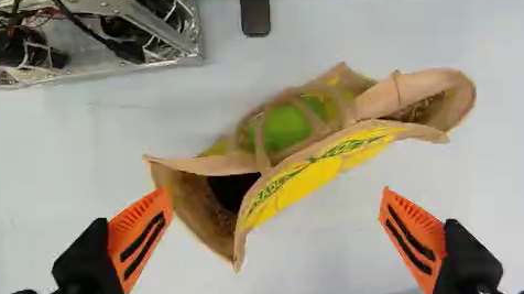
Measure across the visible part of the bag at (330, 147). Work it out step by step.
Actual size: about 45.0 cm
Endpoints: (181, 218), (470, 81)
Apparent size = sqrt((470 - 181)^2 + (218 - 81)^2) = 320 px
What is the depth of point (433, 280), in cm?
12.1
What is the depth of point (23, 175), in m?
0.736
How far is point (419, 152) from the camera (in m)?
0.656
